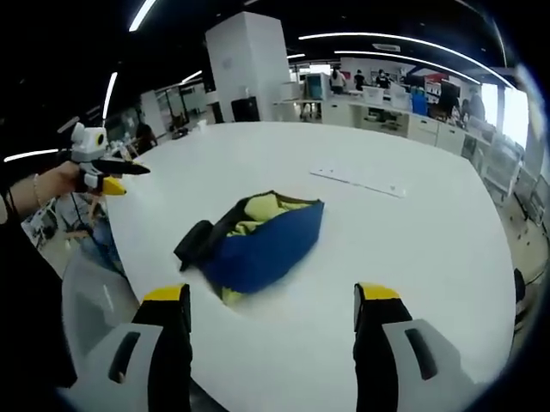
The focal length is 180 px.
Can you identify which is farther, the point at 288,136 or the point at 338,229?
the point at 288,136

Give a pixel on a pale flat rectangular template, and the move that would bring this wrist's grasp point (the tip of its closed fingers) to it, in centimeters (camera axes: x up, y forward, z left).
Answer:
(357, 178), offset (13.7, 36.1, -23.9)

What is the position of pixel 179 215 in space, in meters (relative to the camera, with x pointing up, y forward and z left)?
(-0.026, 0.479, 0.268)

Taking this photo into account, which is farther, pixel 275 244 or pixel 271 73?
pixel 271 73

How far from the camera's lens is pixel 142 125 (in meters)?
3.968

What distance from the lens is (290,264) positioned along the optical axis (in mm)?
283

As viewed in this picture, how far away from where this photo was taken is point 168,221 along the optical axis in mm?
462

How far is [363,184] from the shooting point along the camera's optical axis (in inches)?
18.19

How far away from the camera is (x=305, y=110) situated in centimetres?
391.9

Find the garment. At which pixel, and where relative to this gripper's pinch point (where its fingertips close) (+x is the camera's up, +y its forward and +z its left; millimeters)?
(258, 236), offset (8, 159, 33)

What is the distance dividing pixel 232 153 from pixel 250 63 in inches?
95.04

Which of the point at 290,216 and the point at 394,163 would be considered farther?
the point at 394,163

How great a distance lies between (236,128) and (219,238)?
1.108 meters

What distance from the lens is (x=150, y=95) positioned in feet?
13.622

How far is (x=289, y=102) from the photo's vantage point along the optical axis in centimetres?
227.8

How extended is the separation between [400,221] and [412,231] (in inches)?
1.62

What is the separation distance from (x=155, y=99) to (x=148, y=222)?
6329 mm

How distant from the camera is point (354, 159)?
59.0cm

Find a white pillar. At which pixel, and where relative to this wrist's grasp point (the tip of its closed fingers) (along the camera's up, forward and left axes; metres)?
(249, 60), offset (2.332, 2.009, 0.354)

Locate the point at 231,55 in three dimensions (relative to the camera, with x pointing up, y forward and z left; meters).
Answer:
(2.541, 2.205, 0.671)
